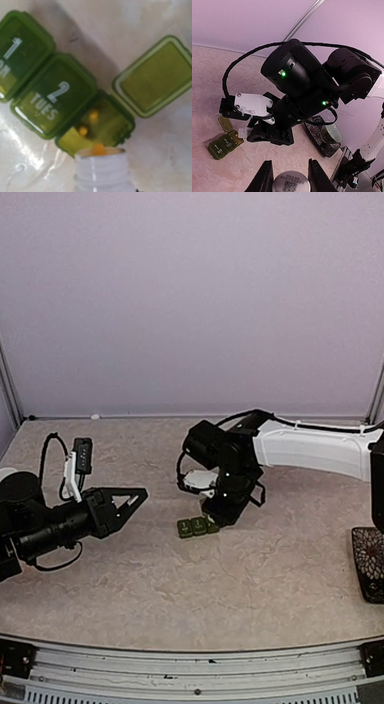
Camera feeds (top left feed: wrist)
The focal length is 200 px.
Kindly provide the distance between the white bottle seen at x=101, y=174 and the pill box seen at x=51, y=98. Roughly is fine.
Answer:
Somewhere around 4 centimetres.
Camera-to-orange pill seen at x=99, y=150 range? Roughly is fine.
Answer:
Estimated at 9 centimetres.
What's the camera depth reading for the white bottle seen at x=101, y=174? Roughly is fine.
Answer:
8 centimetres from the camera.
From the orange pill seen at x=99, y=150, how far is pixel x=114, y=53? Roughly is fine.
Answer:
They're about 6 centimetres apart.
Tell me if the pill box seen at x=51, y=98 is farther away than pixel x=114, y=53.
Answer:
nope
